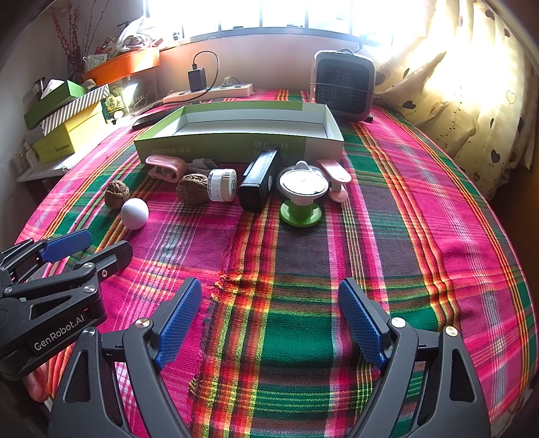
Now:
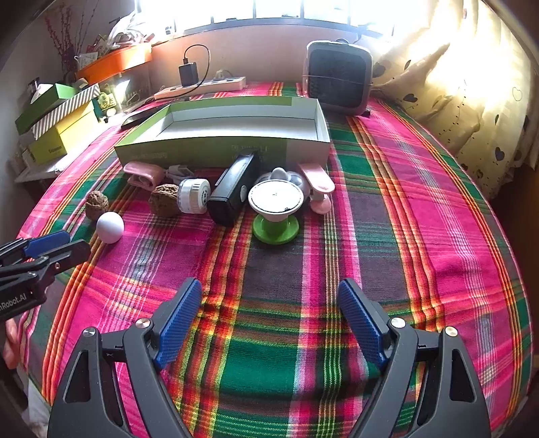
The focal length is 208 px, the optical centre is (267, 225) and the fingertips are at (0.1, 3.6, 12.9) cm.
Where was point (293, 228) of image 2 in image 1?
[317, 213]
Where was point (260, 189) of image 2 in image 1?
[289, 176]
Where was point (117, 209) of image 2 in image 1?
[138, 199]
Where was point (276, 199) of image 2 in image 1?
[305, 184]
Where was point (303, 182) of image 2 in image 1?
[322, 175]
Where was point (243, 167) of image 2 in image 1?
[269, 159]
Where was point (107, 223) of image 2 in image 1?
[132, 208]
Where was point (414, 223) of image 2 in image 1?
[419, 212]
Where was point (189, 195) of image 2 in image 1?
[219, 182]
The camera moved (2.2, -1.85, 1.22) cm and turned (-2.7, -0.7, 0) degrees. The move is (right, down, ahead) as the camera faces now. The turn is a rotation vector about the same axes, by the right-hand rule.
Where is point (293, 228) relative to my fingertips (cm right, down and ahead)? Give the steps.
Same point in image 1: (317, 213)
Lens distortion: small
Without the rotation = (317, 213) rotated by (2.7, 0.7, 0) degrees = (320, 203)
Shift in x = 320 − 293 = 27 px
Pixels from centre = 320 − 267 = 53 px
Depth = (focal length × move right − pixels from centre × move ahead) / shift = (208 × 2.2 − 53 × 1.22) / 27 = (457.6 − 64.66) / 27 = 392.94 / 27 = 14.6 cm
Right of the camera = (x − centre x) × depth / focal length = (293 − 267) × 14.6 / 208 = 1.8 cm
Down from the camera = (y − centre y) × depth / focal length = (228 − 225) × 14.6 / 208 = 0.2 cm
From the fingertips = (right, down, depth) − fingertips = (1.8, 0.2, 14.6) − (0.1, 3.6, 12.9) = (1.7, -3.4, 1.7) cm
Between the fingers? no
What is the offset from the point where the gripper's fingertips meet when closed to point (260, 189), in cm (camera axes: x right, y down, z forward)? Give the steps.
Same point in image 1: (289, 176)
Lens distortion: small
Without the rotation = (289, 176) rotated by (2.7, 0.7, 0) degrees = (292, 165)
Shift in x = 292 − 260 = 32 px
Pixels from centre = 292 − 267 = 25 px
Depth = (focal length × move right − pixels from centre × move ahead) / shift = (208 × 2.2 − 25 × 1.22) / 32 = (457.6 − 30.5) / 32 = 427.1 / 32 = 13.3 cm
Right of the camera = (x − centre x) × depth / focal length = (260 − 267) × 13.3 / 208 = -0.4 cm
Down from the camera = (y − centre y) × depth / focal length = (189 − 225) × 13.3 / 208 = -2.3 cm
From the fingertips = (right, down, depth) − fingertips = (-0.4, -2.3, 13.3) − (0.1, 3.6, 12.9) = (-0.5, -5.9, 0.4) cm
Between the fingers? no
